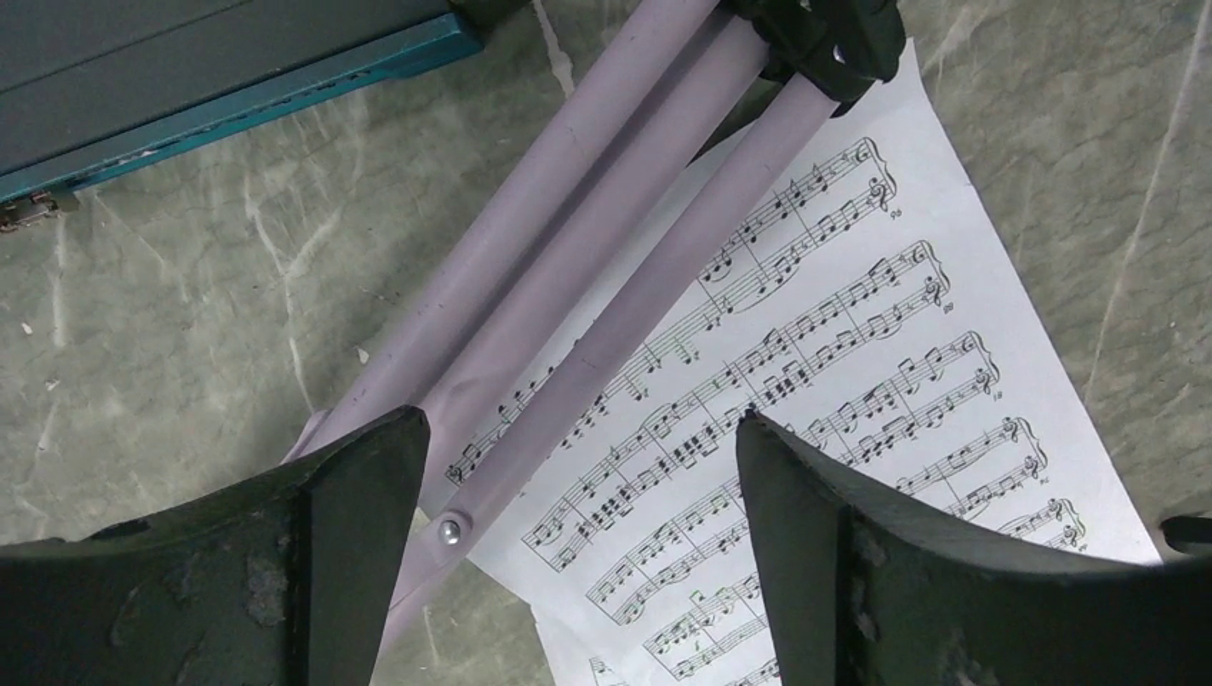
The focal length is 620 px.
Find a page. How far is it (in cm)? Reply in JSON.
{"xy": [852, 325], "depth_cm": 21.6}
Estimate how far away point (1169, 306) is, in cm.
22.0
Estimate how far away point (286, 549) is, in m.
0.09
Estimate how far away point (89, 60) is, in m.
0.14
